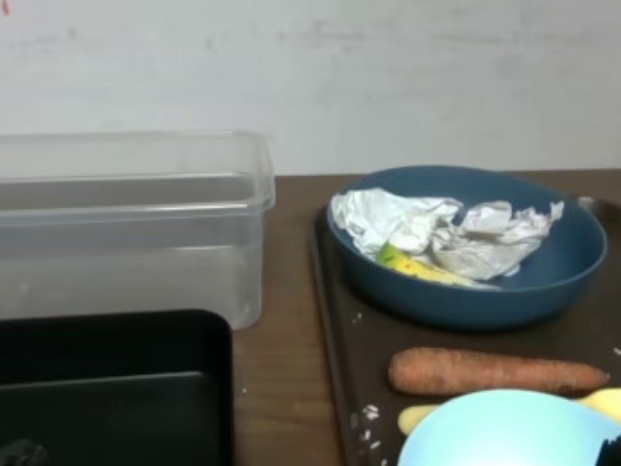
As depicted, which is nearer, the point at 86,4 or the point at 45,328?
the point at 45,328

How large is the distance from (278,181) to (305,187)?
3.0 cm

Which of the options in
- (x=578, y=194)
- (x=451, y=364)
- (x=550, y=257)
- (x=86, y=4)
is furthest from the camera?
(x=578, y=194)

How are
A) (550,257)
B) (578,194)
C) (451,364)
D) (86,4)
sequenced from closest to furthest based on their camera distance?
(451,364), (550,257), (86,4), (578,194)

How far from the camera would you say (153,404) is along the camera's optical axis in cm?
32.7

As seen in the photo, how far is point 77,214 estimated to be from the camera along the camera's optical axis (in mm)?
326

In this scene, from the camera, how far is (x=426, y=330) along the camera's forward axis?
387 mm

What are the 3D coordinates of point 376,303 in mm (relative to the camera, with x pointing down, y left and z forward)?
(50, -47, 409)

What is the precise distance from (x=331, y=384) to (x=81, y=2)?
41.3 centimetres

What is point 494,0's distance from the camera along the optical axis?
56.6cm

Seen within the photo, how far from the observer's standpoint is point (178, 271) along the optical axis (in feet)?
1.194

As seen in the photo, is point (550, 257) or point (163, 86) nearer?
point (550, 257)

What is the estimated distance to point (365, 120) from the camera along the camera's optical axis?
60.7 cm

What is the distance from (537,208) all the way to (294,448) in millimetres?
289

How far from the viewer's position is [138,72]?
1.853 feet

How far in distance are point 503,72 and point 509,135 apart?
0.225ft

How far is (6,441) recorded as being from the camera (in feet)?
0.990

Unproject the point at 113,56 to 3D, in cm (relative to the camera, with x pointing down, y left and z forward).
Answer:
(-16.4, 18.4, 55.6)

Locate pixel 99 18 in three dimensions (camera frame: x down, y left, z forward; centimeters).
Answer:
(-19.4, 19.1, 54.0)

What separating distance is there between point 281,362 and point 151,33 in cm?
35.0

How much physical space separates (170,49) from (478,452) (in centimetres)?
45.2

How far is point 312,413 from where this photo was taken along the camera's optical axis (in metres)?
0.326
